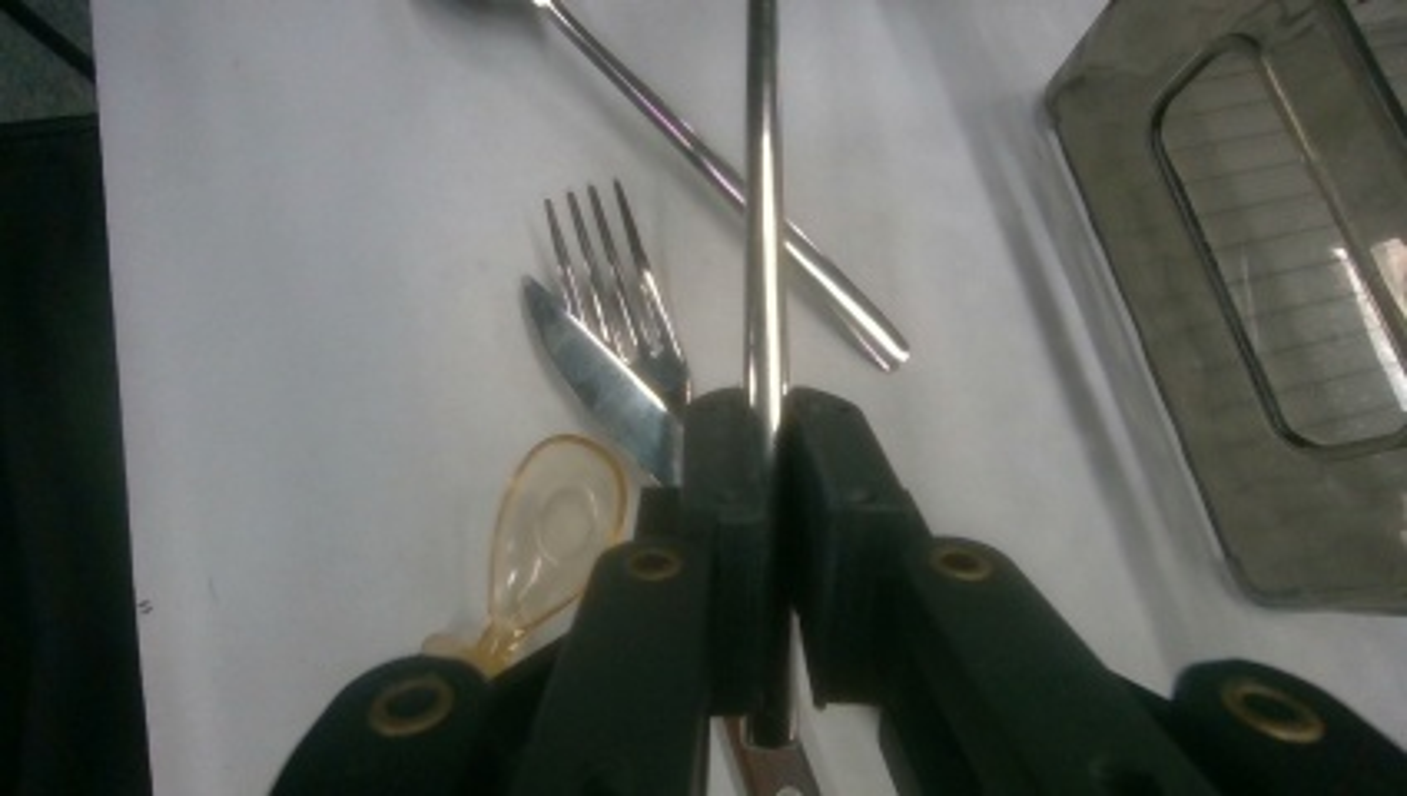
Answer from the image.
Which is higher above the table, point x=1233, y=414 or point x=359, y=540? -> point x=1233, y=414
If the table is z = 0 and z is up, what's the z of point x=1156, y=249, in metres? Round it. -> about 0.02 meters
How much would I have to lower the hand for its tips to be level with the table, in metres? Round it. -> about 0.06 meters
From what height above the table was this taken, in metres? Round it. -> about 0.17 meters
